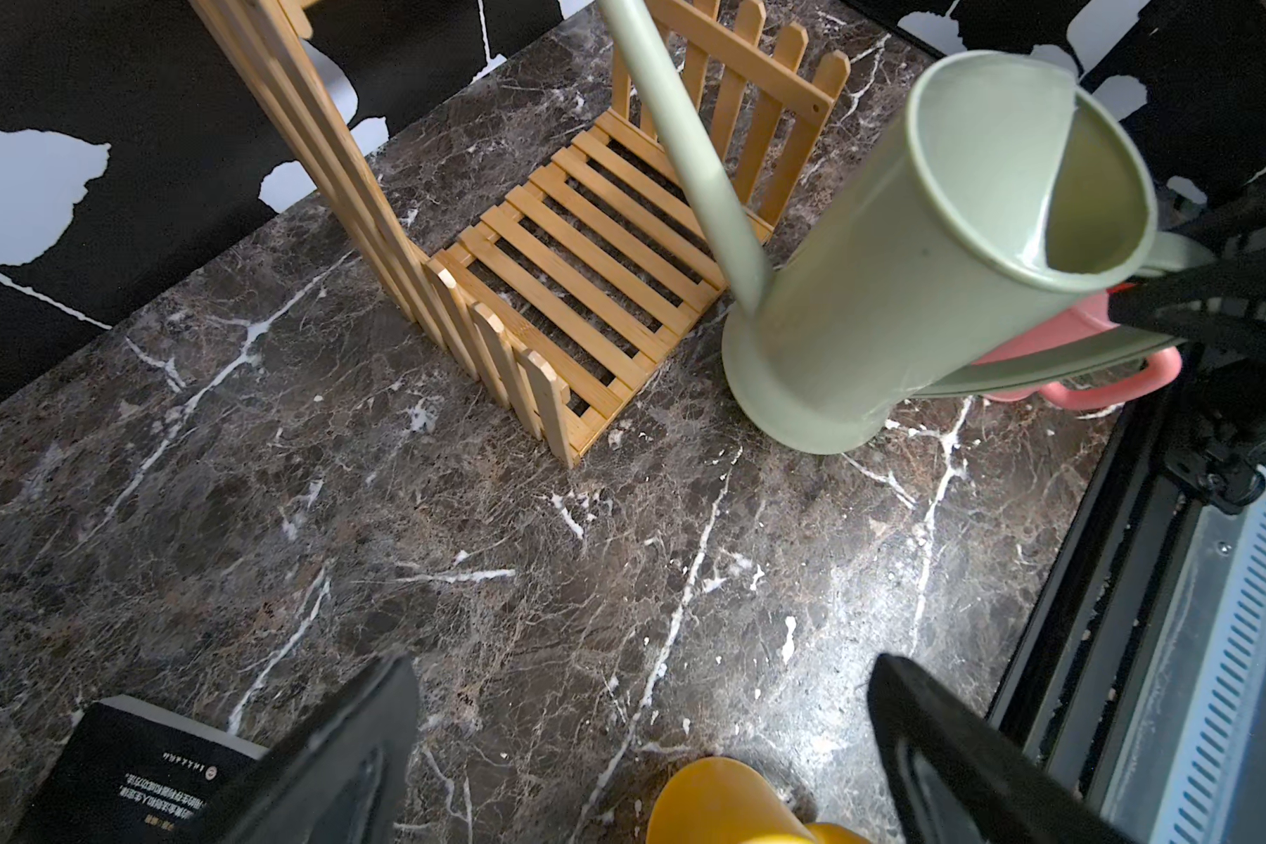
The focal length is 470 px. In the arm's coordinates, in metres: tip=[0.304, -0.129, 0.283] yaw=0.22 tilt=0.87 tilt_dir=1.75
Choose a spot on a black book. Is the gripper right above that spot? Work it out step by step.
Black book: pixel (143, 766)
Spot straight below the gripper: (622, 637)
Error right in the picture: about -0.292 m
Error up in the picture: about -0.067 m
Picture right, in the arm's axes = (cos(yaw), sin(yaw)) = (cos(0.22), sin(0.22)) = (0.976, 0.218)
Picture up, in the arm's axes = (-sin(yaw), cos(yaw)) = (-0.218, 0.976)
Move = error right * picture right + error up * picture up = -0.292 * (0.976, 0.218) + (-0.067) * (-0.218, 0.976) = (-0.270, -0.129) m
New position = tip + move = (0.304, -0.129) + (-0.270, -0.129) = (0.034, -0.258) m
Distance to move = sqrt((-0.270)^2 + (-0.129)^2) = 0.299 m
Lined up (within 0.02 m)? 0.299 >= 0.02, so no
